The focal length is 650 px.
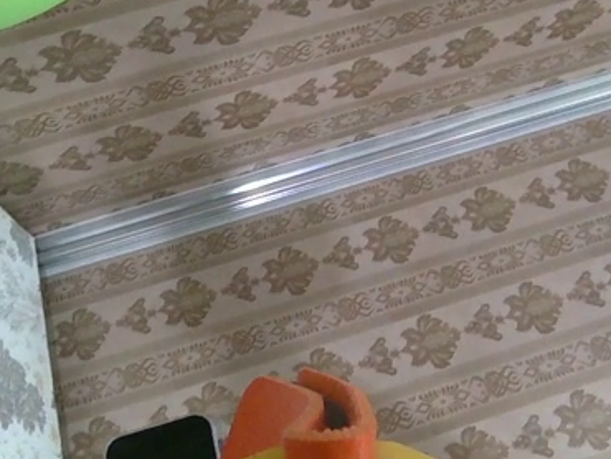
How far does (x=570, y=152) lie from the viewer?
0.861 meters

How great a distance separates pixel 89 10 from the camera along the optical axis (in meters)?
0.554

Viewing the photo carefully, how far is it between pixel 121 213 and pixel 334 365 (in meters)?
0.332

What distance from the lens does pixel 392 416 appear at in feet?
2.393

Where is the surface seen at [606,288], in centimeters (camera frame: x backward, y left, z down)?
(-77.7, -37.0, 7.2)

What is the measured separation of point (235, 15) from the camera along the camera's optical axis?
0.608 meters

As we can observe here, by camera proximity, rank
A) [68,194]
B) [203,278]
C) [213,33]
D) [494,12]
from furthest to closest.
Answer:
[203,278]
[68,194]
[494,12]
[213,33]

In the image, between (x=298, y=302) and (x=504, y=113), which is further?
(x=504, y=113)

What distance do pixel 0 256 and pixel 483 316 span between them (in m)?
0.549

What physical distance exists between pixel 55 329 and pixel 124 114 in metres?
0.301

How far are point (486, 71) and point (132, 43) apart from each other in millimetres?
435

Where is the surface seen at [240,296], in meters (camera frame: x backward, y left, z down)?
(-0.807, 0.081, 0.084)

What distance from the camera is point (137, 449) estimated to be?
9.26 inches

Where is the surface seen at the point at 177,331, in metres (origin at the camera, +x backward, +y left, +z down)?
(-0.794, 0.157, 0.125)

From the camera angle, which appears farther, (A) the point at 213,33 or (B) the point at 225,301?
(B) the point at 225,301

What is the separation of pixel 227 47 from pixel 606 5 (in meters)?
0.458

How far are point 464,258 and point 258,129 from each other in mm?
303

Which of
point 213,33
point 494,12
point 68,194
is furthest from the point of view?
point 68,194

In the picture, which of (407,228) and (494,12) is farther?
(407,228)

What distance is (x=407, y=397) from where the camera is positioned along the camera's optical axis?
2.421 feet

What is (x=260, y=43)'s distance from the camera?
2.126 ft

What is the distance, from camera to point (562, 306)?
771mm

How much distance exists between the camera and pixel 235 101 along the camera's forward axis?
0.716 metres
